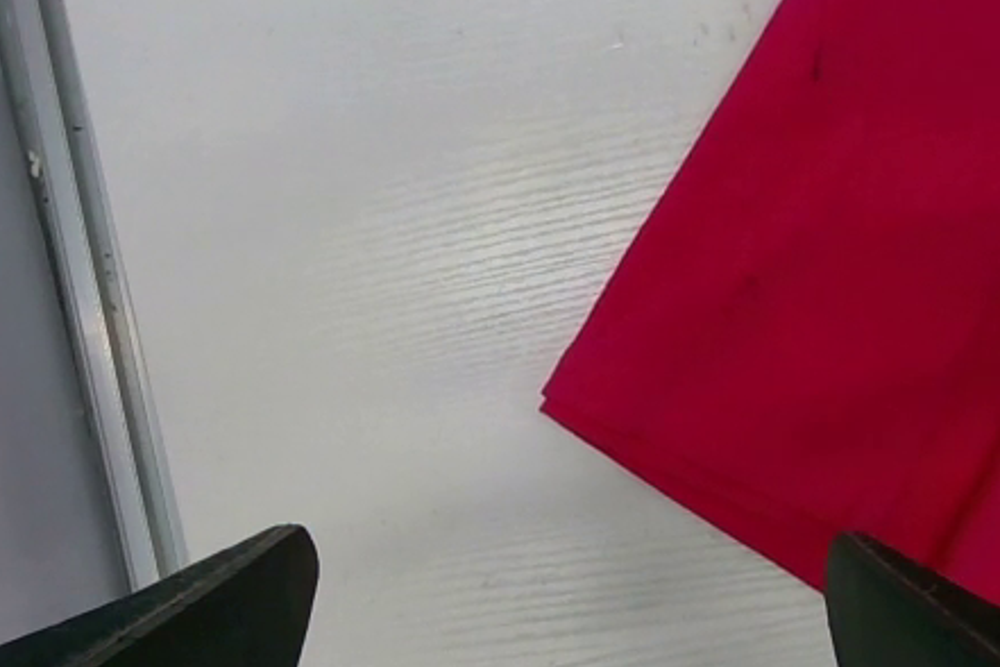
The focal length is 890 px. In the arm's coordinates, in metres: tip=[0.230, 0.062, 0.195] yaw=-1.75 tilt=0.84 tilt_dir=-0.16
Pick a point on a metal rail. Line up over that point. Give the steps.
Metal rail: pixel (78, 316)
Where the gripper would land: (599, 469)
Offset right in the image ≈ -0.209 m
Offset up in the image ≈ 0.060 m
Image right, in the arm's axes = (cos(yaw), sin(yaw)) = (cos(-1.75), sin(-1.75)) = (-0.178, -0.984)
Image up, in the arm's axes = (-sin(yaw), cos(yaw)) = (0.984, -0.178)
Move = offset right × image right + offset up × image up = -0.209 × (-0.178, -0.984) + 0.060 × (0.984, -0.178) = (0.096, 0.195) m
New position = tip + move = (0.230, 0.062) + (0.096, 0.195) = (0.326, 0.257) m
Length of the move = √(0.096² + 0.195²) = 0.217 m
Lined up already (within 0.02 m)? 0.217 ≥ 0.02, so no
